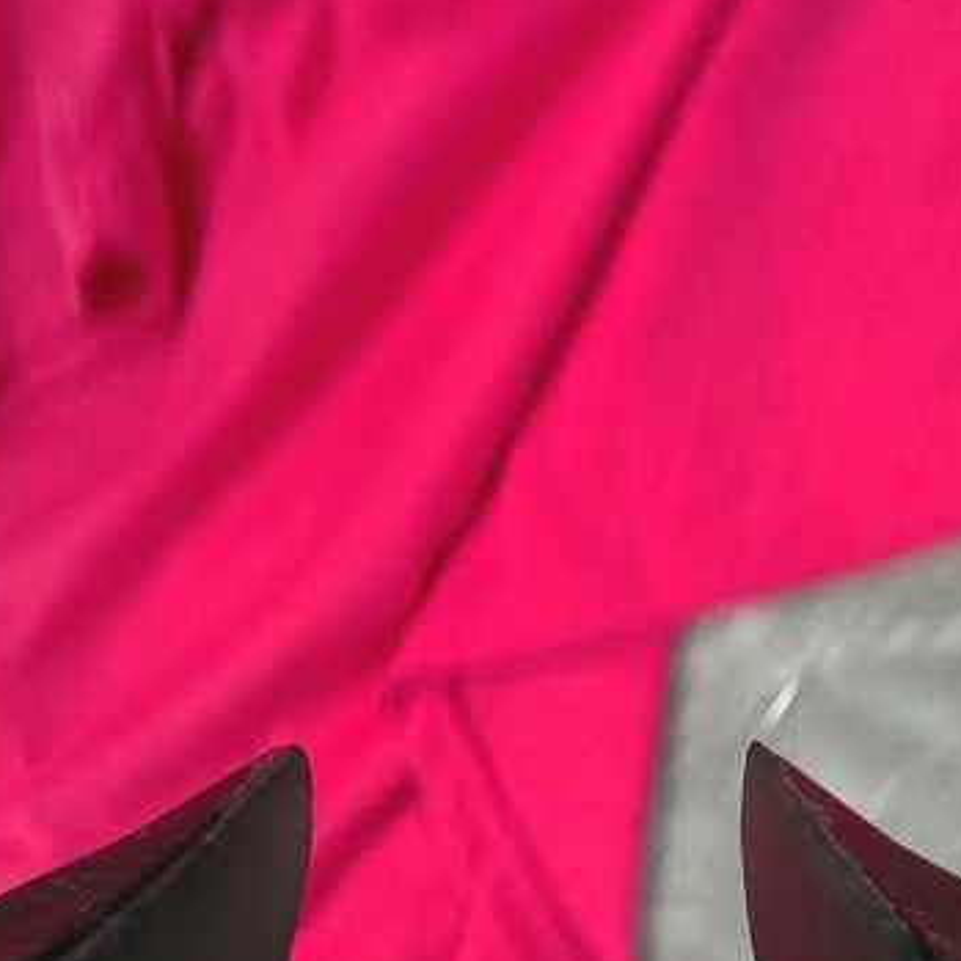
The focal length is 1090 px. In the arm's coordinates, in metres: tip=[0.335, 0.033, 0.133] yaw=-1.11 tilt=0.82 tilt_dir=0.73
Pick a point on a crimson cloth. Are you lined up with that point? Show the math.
Crimson cloth: pixel (185, 378)
Going straight down, the gripper lands at: (669, 678)
Error right in the image ≈ -0.127 m
Error up in the image ≈ 0.074 m
Image right, in the arm's axes = (cos(yaw), sin(yaw)) = (cos(-1.11), sin(-1.11)) = (0.445, -0.896)
Image up, in the arm's axes = (-sin(yaw), cos(yaw)) = (0.896, 0.445)
Move = error right × image right + error up × image up = -0.127 × (0.445, -0.896) + 0.074 × (0.896, 0.445) = (0.010, 0.147) m
Target = tip + move = (0.335, 0.033) + (0.010, 0.147) = (0.345, 0.180) m
Distance to move = √(0.010² + 0.147²) = 0.147 m
Lined up (within 0.02 m)? 0.147 ≥ 0.02, so no
